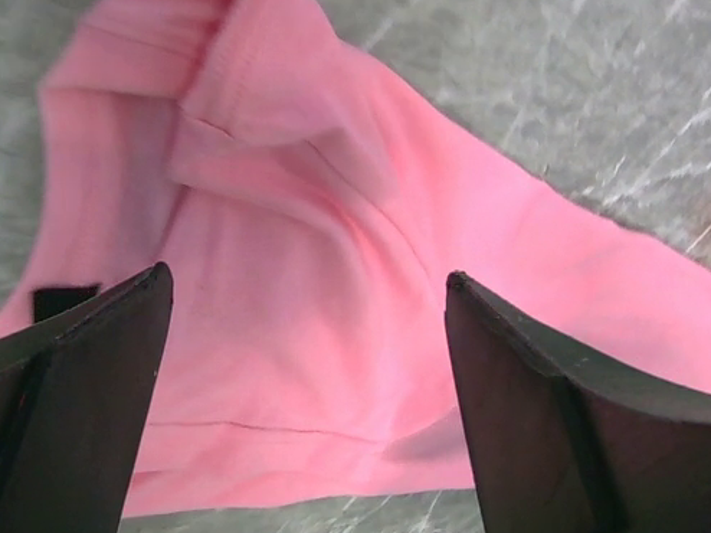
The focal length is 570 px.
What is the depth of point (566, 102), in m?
0.262
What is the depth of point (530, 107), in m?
0.253
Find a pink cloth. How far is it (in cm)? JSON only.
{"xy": [231, 146], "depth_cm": 17.3}
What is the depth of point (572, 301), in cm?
34.4
